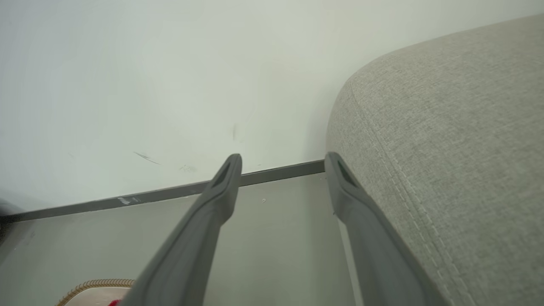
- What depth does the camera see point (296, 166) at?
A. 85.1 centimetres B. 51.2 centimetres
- B.
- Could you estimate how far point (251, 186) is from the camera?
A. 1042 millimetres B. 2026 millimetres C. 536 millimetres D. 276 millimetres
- C.
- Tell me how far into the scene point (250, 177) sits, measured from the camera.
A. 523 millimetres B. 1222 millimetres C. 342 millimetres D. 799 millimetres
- A.
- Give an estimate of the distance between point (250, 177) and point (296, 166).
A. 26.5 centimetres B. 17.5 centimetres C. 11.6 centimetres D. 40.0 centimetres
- C.
